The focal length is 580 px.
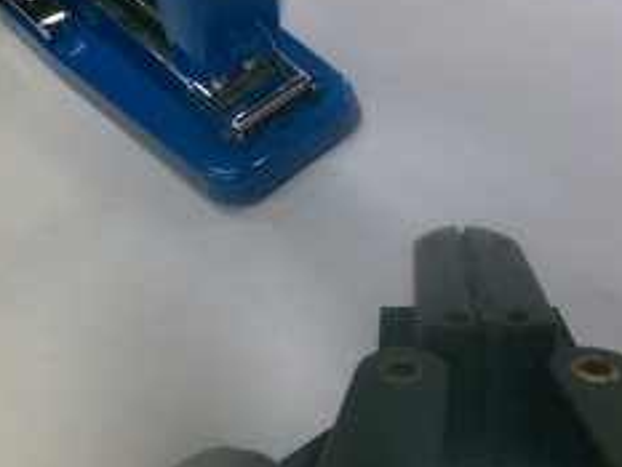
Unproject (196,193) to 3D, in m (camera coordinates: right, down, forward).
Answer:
(-0.029, -0.010, 0.159)

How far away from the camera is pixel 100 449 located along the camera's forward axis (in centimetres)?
12.6

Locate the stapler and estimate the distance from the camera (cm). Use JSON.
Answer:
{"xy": [230, 148], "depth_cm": 15.0}

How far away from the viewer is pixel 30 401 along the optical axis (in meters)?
0.135

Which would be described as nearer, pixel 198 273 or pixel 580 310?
pixel 580 310

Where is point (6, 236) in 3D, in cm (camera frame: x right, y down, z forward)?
(-7.6, 0.1, 16.2)

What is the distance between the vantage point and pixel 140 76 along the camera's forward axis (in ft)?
0.559

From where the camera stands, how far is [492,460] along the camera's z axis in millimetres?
74

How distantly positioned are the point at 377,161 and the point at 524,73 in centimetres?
5.4

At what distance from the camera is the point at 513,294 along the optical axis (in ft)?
0.257

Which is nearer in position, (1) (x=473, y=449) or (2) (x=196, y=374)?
(1) (x=473, y=449)

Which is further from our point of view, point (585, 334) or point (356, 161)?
point (356, 161)

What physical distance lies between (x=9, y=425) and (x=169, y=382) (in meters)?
0.033

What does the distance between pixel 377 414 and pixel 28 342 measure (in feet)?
0.355

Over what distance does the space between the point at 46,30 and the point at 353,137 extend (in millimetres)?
96

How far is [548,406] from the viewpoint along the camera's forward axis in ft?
0.217

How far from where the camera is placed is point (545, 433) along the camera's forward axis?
68 mm

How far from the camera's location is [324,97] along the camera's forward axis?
155 millimetres
